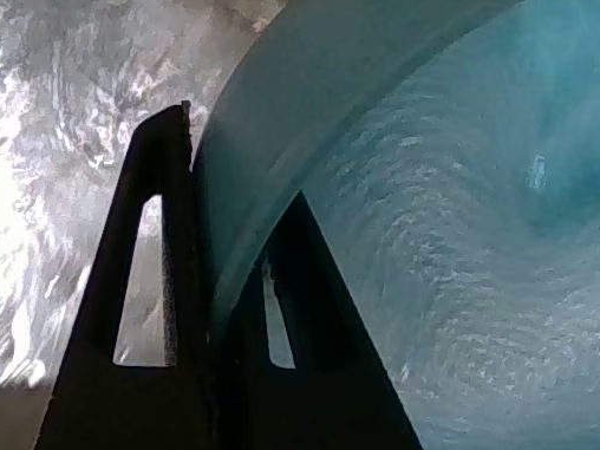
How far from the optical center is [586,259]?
0.168 m

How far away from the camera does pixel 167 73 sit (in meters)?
0.321

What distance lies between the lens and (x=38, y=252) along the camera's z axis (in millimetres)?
323

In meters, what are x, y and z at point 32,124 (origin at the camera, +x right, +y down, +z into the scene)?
(-0.110, -0.042, 0.305)

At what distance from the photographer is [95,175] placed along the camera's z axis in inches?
12.71

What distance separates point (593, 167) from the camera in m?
0.162

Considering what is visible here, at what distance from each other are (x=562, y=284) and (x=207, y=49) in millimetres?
199

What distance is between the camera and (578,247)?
0.168 m

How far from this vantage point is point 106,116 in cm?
31.6

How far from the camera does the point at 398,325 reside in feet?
0.544

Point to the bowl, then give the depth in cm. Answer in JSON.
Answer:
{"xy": [556, 207], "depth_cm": 16.5}

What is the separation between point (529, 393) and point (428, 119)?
0.203ft

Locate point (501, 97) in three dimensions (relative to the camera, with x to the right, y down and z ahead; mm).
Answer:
(36, -24, 151)
